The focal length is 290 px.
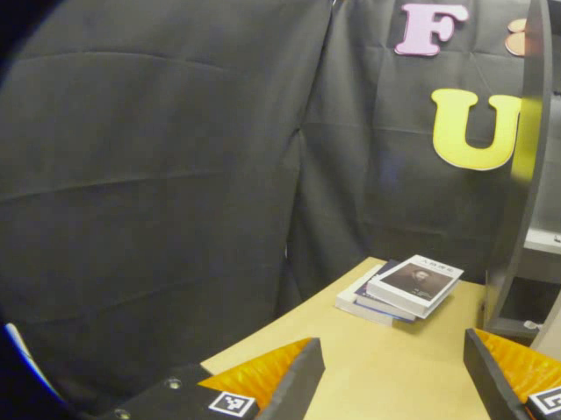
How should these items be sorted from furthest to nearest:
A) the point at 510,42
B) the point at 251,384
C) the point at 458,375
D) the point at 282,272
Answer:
the point at 282,272 > the point at 510,42 > the point at 458,375 > the point at 251,384

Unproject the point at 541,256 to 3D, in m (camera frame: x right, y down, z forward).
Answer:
(0.707, 0.167, 0.522)

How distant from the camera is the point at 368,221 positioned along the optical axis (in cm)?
104.1

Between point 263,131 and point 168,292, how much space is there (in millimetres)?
694

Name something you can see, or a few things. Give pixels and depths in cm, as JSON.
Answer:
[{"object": "table", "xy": [391, 402], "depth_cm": 38.7}]

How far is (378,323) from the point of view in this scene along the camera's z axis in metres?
0.638

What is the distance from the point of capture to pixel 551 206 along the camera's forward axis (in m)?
0.479

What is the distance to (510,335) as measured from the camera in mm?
373

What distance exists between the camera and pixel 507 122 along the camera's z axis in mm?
668

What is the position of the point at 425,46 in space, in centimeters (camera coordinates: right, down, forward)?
(50.1, -75.0, 82.8)

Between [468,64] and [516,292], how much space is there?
922 millimetres

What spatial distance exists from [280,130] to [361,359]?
88.4 centimetres

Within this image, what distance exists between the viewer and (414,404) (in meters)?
0.368

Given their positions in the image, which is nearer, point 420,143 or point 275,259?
point 420,143

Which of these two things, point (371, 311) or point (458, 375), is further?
point (371, 311)

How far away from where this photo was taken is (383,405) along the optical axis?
0.382 meters

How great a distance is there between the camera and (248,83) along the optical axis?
88.3 cm

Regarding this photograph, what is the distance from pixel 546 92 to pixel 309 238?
1012 millimetres
